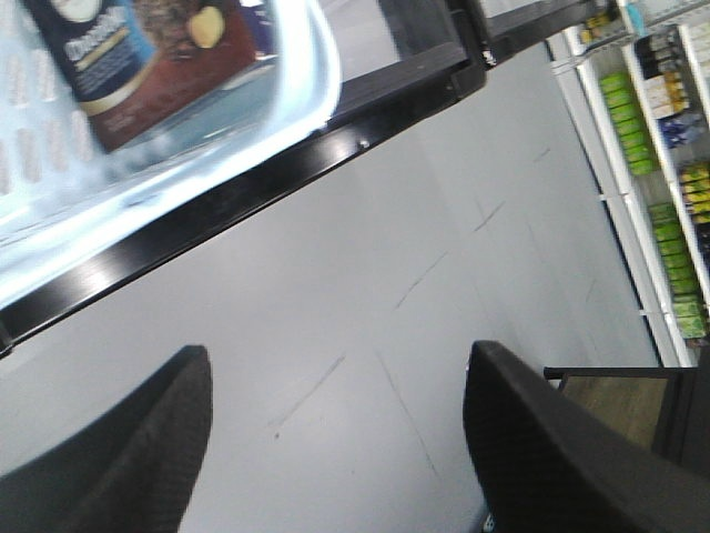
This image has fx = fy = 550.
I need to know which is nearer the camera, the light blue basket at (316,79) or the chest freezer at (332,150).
the light blue basket
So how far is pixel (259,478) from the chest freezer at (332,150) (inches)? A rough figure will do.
43 inches
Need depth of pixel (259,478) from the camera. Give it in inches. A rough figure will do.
54 inches
